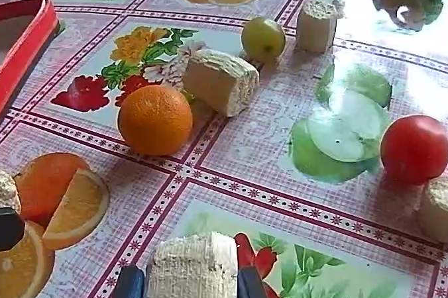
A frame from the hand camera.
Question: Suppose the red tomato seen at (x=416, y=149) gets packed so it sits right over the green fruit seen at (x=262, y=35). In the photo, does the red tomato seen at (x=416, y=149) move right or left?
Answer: Left.

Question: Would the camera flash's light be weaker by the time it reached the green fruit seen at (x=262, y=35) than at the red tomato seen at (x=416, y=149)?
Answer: Yes.

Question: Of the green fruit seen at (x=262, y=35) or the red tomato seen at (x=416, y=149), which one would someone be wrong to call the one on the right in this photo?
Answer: The green fruit.

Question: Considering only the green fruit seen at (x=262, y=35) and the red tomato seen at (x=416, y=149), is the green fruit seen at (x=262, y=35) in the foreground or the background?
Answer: The background.

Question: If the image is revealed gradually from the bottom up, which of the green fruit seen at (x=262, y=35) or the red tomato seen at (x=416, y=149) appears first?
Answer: The red tomato.

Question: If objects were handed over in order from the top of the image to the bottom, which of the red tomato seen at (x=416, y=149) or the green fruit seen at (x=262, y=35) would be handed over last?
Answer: The red tomato.

